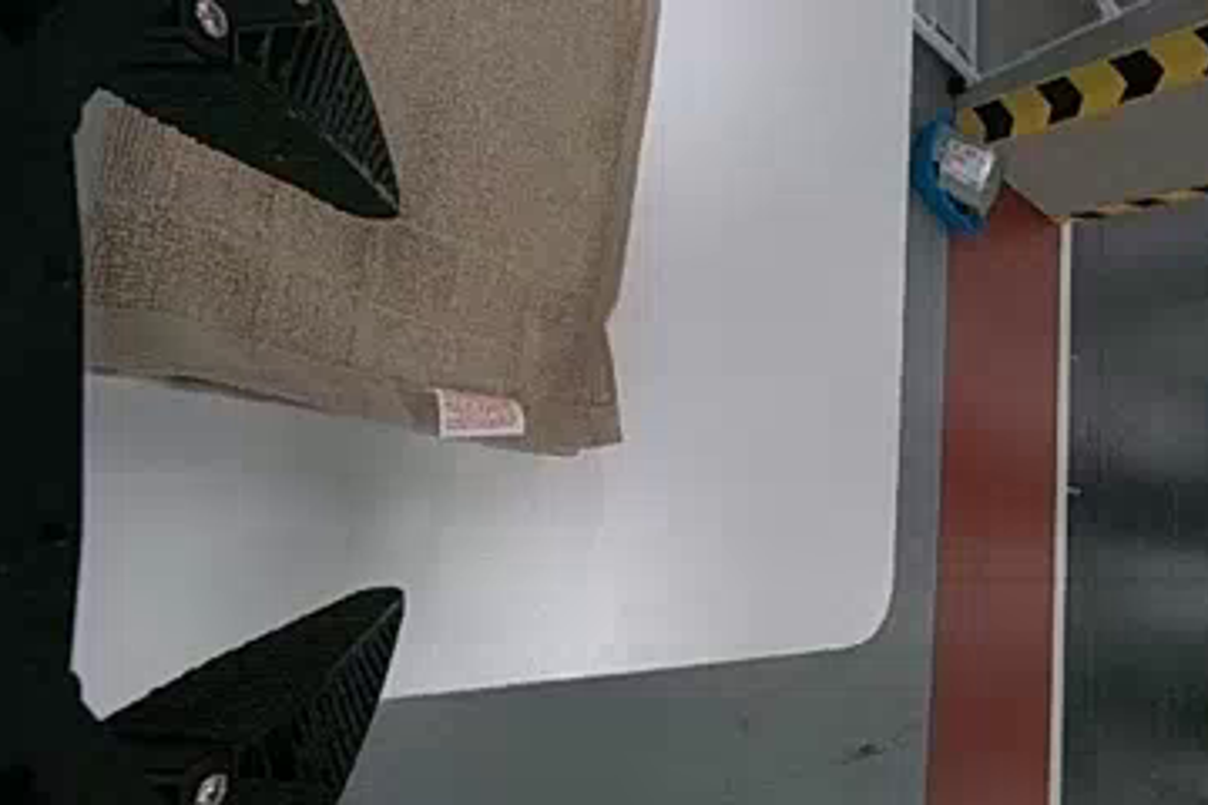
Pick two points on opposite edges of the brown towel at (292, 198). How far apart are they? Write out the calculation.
Real span ≈ 16.9 cm
Endpoints: (97, 181), (625, 228)
Span in the image = √((625 − 97)² + (228 − 181)²) = 530 px
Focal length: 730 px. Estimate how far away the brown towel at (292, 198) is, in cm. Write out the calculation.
Depth = focal length × real span / span in the image = 730 × 16.9 / 530 = 23.3 cm
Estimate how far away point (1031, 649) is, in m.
2.48
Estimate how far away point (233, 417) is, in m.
0.21
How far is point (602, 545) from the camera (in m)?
0.30
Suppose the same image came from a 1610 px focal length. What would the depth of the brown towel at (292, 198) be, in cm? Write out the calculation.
Depth = focal length × real span / span in the image = 1610 × 16.9 / 530 = 51.3 cm
